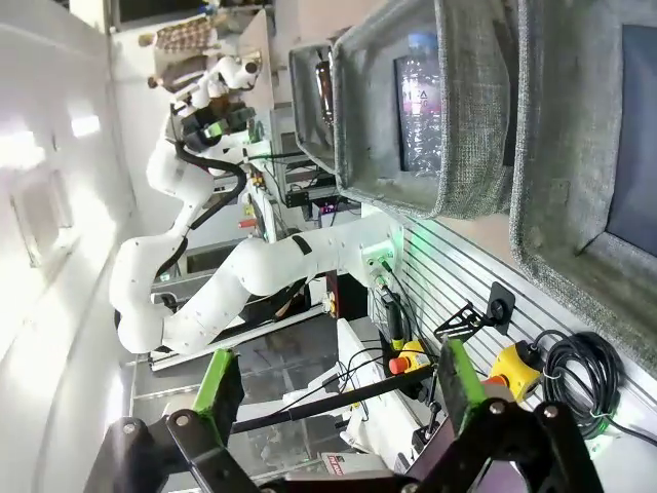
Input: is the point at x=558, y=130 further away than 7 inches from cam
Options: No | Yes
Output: Yes
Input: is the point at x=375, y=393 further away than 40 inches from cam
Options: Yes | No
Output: No
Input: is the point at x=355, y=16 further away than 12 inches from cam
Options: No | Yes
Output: Yes
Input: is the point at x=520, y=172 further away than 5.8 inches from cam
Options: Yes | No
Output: Yes
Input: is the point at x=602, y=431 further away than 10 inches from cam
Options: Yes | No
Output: Yes
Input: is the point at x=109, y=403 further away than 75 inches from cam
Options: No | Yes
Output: Yes
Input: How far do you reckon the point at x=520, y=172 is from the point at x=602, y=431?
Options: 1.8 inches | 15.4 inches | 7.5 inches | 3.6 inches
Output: 15.4 inches
